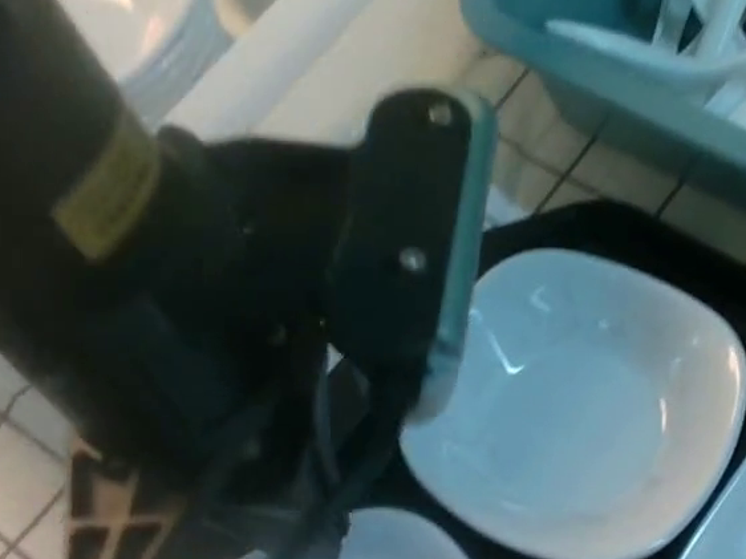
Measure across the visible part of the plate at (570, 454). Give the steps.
Physical size ≈ 12.2 cm
Opposite edges: (514, 549), (650, 278)
Apparent size = sqrt((650 - 514)^2 + (549 - 278)^2) = 303 px
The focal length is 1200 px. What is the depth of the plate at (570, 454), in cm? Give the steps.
Distance from the camera = focal length * physical size / apparent size = 1200 * 12.2 / 303 = 48.3 cm
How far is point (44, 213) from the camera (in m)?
0.255
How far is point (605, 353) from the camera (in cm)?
49.5
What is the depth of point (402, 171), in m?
0.295
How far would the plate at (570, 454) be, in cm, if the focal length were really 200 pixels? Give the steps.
Distance from the camera = focal length * physical size / apparent size = 200 * 12.2 / 303 = 8.1 cm
